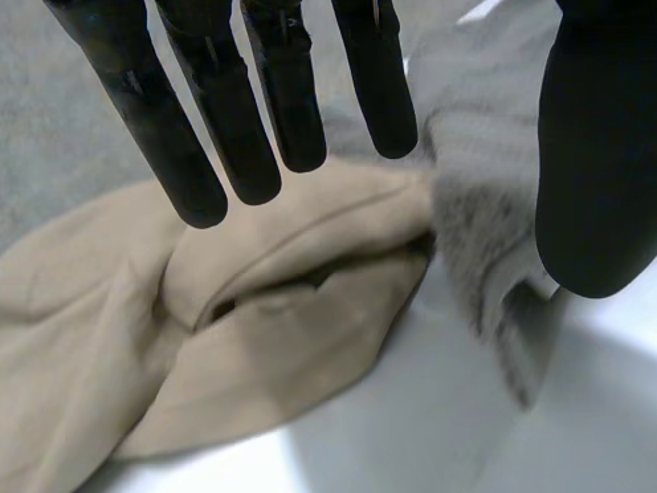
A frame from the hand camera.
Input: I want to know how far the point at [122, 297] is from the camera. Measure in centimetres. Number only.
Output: 20.2
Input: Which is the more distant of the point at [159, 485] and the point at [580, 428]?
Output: point at [159, 485]
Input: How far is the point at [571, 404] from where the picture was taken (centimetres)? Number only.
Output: 12.7
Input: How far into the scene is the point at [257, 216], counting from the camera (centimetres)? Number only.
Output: 21.3
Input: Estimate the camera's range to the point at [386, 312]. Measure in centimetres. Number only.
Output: 18.9
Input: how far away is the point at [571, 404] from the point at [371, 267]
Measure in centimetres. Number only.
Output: 9.2
